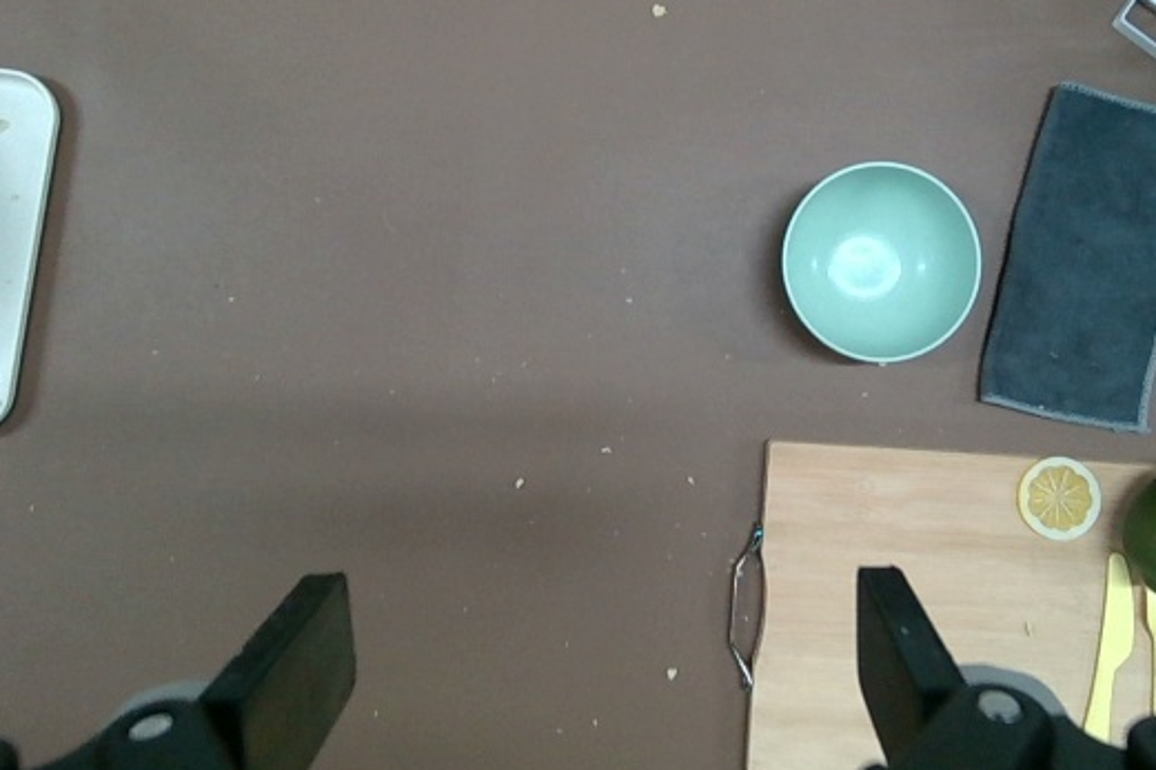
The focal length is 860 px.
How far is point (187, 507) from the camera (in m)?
0.609
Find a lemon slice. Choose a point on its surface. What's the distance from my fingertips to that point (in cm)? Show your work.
Where the fingertips would meet: at (607, 582), depth ≈ 16.4 cm
Lemon slice: at (1061, 498), depth ≈ 60.4 cm
Ahead = object depth - fingertip depth = 60.4 - 16.4 = 44.0 cm
Right of the fingertips ≈ 29.2 cm
Down from the fingertips ≈ 10.2 cm
Distance = √(ahead² + right² + down²) = √(44.0² + 29.2² + 10.2²) = 53.8 cm
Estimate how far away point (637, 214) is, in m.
0.621
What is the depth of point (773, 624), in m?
0.601
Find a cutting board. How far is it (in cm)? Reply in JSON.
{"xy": [1010, 598], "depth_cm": 60.2}
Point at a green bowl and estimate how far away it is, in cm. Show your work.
Pixel: (884, 242)
Edge pixels: (810, 191), (950, 331)
Size in the image = √((950 - 810)² + (331 - 191)²) = 198 px
True size ≈ 13.3 cm
Depth = focal length · true size / size in the image = 860 · 13.3 / 198 = 57.8 cm
